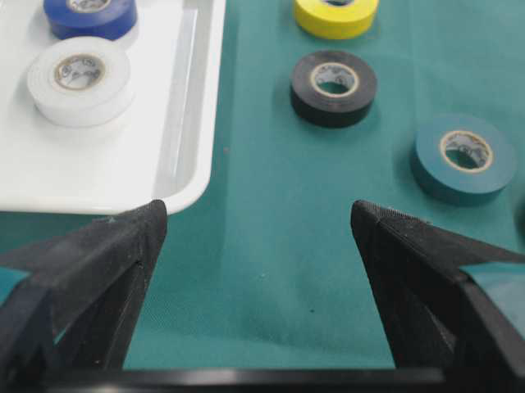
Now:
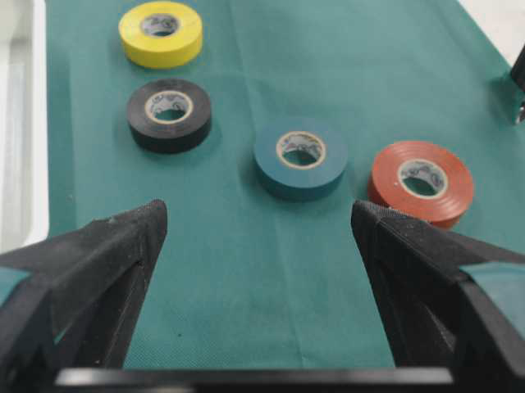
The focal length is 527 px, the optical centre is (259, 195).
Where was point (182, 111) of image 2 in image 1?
[344, 86]
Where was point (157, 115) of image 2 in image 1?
[319, 85]
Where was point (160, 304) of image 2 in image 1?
[297, 276]
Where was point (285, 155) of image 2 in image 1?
[446, 152]
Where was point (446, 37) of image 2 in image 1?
out of view
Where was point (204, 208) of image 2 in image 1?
[353, 190]
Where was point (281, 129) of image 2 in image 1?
[447, 125]
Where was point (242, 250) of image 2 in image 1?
hidden
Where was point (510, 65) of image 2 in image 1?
out of view
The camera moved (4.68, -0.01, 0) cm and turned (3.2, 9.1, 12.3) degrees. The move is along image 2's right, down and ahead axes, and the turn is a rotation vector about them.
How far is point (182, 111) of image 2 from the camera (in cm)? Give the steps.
Same point in image 1: (344, 86)
Lens distortion: small
Corrected for the turn = (344, 86) rotated by (-3.2, -9.1, -12.3) degrees = (238, 111)
Shift in x = 238 − 182 = 56 px
Pixels from centre = 238 − 259 = -21 px
Depth = (focal length × move right − pixels from centre × move ahead) ÷ shift = (527 × 4.68 − (-21) × 0) ÷ 56 = (2466.36 − 0) ÷ 56 = 2466.36 ÷ 56 = 44.0 cm
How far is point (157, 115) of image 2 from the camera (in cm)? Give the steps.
Same point in image 1: (319, 85)
Lens distortion: small
Corrected for the turn = (319, 85) rotated by (-3.2, -9.1, -12.3) degrees = (214, 114)
Shift in x = 214 − 157 = 57 px
Pixels from centre = 214 − 259 = -45 px
Depth = (focal length × move right − pixels from centre × move ahead) ÷ shift = (527 × 4.68 − (-45) × 0) ÷ 57 = (2466.36 − 0) ÷ 57 = 2466.36 ÷ 57 = 43.3 cm
